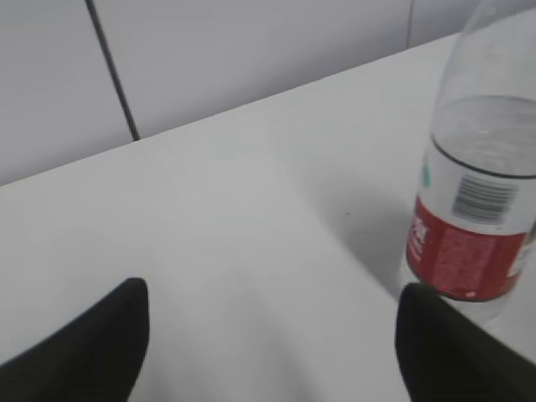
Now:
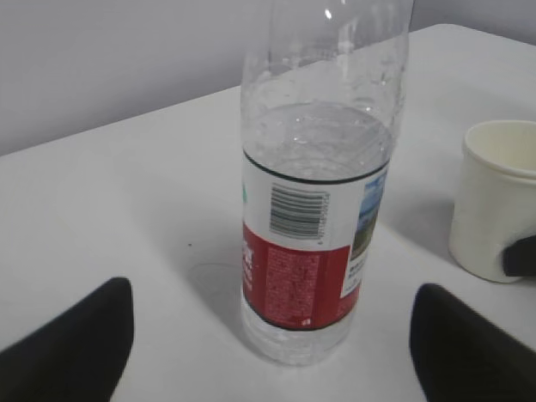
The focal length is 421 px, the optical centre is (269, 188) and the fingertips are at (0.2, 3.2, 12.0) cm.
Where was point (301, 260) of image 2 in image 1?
[476, 242]
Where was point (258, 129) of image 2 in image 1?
[453, 121]
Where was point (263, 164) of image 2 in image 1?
[455, 156]
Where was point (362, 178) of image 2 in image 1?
out of view
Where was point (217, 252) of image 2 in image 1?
[374, 223]
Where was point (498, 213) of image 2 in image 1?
out of view
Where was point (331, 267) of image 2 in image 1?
[504, 250]
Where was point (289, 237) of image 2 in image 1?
[469, 221]
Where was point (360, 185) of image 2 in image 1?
out of view
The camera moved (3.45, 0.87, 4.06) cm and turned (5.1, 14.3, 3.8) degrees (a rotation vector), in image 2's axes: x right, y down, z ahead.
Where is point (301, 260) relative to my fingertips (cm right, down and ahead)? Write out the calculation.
Same point in image 1: (476, 242)
Lens distortion: small
With the camera's turn undone = (476, 242) rotated by (-5.1, -14.3, -3.8) degrees = (363, 265)
Shift in x = 363 - 301 = 62 px
Pixels from centre = 363 - 269 = 94 px
Depth = (focal length * move right - pixels from centre * move ahead) / shift = (421 * 3.45 - 94 * 4.06) / 62 = (1452.45 - 381.64) / 62 = 1070.81 / 62 = 17.3 cm
Right of the camera = (x - centre x) * depth / focal length = (301 - 269) * 17.3 / 421 = 1.3 cm
Down from the camera = (y - centre y) * depth / focal length = (260 - 188) * 17.3 / 421 = 3.0 cm
Offset = (right, down, depth) - fingertips = (1.3, 3.0, 17.3) - (0.2, 3.2, 12.0) = (1.1, -0.2, 5.3) cm
Between the fingers? no
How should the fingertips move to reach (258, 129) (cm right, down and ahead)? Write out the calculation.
Same point in image 1: (453, 121)
Lens distortion: small
With the camera's turn undone = (453, 121) rotated by (-5.1, -14.3, -3.8) degrees = (334, 155)
Shift in x = 334 - 258 = 76 px
Pixels from centre = 334 - 269 = 65 px
Depth = (focal length * move right - pixels from centre * move ahead) / shift = (421 * 3.45 - 65 * 4.06) / 76 = (1452.45 - 263.9) / 76 = 1188.55 / 76 = 15.6 cm
Right of the camera = (x - centre x) * depth / focal length = (258 - 269) * 15.6 / 421 = -0.4 cm
Down from the camera = (y - centre y) * depth / focal length = (129 - 188) * 15.6 / 421 = -2.2 cm
Offset = (right, down, depth) - fingertips = (-0.4, -2.2, 15.6) - (0.2, 3.2, 12.0) = (-0.6, -5.4, 3.6) cm
Between the fingers? no
